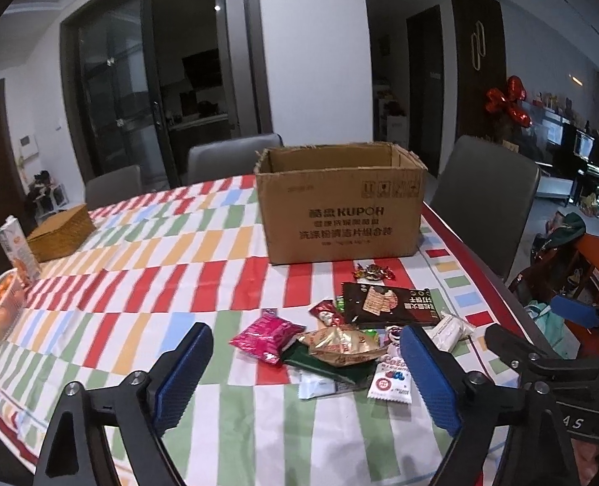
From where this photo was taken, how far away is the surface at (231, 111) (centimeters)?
Approximately 157.8 centimeters.
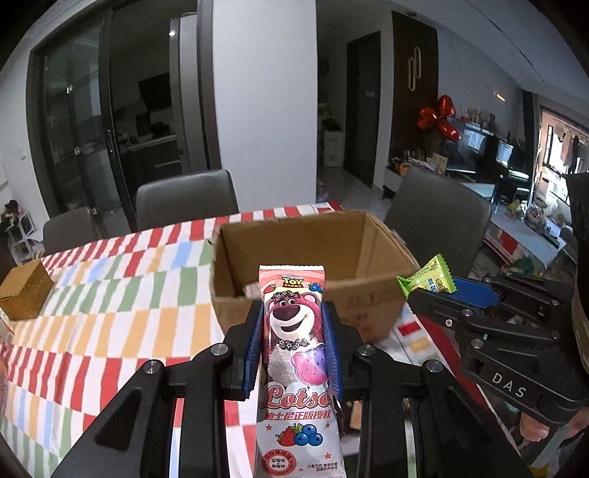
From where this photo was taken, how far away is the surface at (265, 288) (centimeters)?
Approximately 12.2 centimeters.
